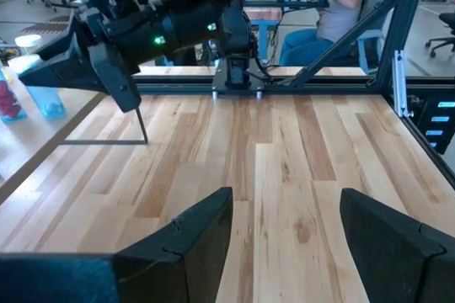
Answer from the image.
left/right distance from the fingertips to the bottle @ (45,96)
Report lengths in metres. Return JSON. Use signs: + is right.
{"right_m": -0.246}
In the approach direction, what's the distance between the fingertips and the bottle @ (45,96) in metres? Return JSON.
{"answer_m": 0.191}
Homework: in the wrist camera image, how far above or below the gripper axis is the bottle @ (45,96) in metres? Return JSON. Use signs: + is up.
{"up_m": 0.015}
